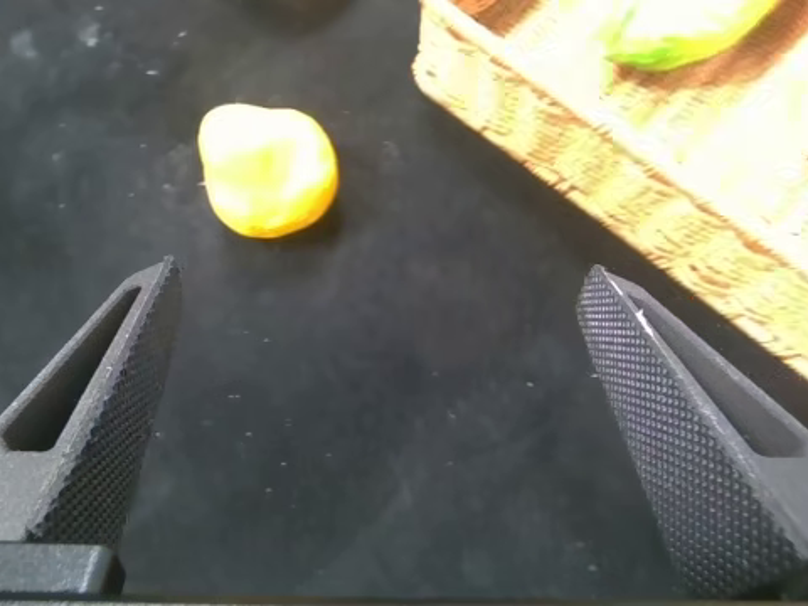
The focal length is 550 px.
Width of the yellow fruit near column 263, row 145 please. Reply in plain English. Close to 0.07 meters.
